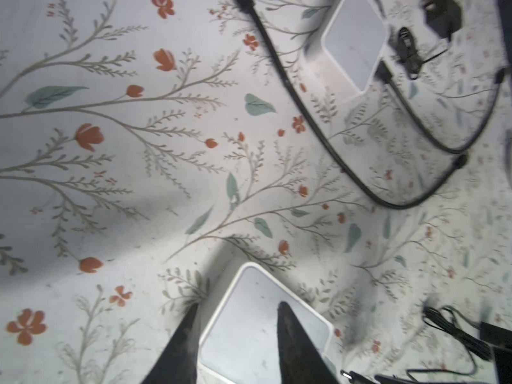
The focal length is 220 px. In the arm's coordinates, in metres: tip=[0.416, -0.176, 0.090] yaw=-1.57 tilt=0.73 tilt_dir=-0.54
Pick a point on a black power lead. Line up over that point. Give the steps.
Black power lead: at (363, 187)
Going straight down, the gripper lands at: (195, 279)
Offset right in the image ≈ 0.180 m
Offset up in the image ≈ 0.075 m
Image right, in the arm's axes = (cos(yaw), sin(yaw)) = (cos(-1.57), sin(-1.57)) = (0.001, -1.000)
Image up, in the arm's axes = (-sin(yaw), cos(yaw)) = (1.000, 0.001)
Move = offset right × image right + offset up × image up = 0.180 × (0.001, -1.000) + 0.075 × (1.000, 0.001) = (0.075, -0.180) m
Target = tip + move = (0.416, -0.176) + (0.075, -0.180) = (0.491, -0.356) m
Length of the move = √(0.075² + (-0.180)²) = 0.195 m
Lined up already (within 0.02 m)? 0.195 ≥ 0.02, so no
